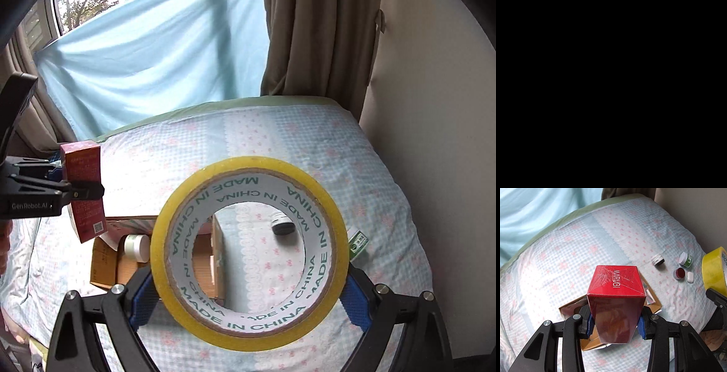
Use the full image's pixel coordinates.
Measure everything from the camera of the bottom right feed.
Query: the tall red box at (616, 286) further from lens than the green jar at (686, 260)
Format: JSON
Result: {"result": false}
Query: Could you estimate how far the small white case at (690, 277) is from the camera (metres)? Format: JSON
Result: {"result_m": 0.425}
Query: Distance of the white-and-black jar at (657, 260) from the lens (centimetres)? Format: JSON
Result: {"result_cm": 41.6}
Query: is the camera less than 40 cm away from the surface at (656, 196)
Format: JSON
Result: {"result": false}
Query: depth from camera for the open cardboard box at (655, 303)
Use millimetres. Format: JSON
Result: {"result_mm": 342}
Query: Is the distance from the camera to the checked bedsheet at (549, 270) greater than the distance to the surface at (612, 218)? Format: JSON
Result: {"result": false}
